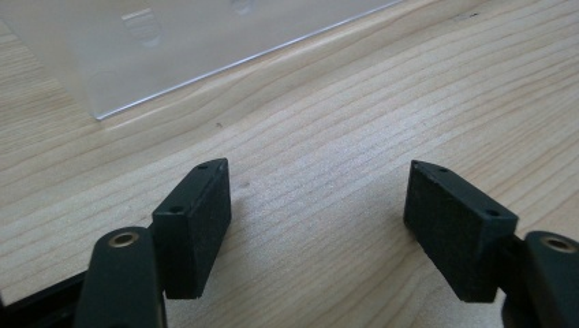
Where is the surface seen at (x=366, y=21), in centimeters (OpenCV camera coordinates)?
(5.5, -10.3, 21.2)

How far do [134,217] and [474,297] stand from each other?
0.430 ft

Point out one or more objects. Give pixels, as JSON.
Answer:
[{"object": "clear strip", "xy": [170, 47]}]

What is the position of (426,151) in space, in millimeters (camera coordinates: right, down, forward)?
(75, -7, 161)

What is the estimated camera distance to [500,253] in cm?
7.3

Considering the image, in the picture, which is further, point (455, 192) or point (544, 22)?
point (544, 22)

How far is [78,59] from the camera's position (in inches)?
5.24

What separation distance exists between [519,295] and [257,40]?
17.1 cm

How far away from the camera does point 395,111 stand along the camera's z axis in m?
0.173

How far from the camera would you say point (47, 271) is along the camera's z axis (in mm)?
118

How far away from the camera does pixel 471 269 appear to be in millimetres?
76

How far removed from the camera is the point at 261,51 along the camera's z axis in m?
0.188

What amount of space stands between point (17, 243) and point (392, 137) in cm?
18.2

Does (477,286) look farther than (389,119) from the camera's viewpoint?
No

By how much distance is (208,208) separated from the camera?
7.9 cm

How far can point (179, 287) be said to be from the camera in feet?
0.234

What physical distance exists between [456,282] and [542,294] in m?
0.027
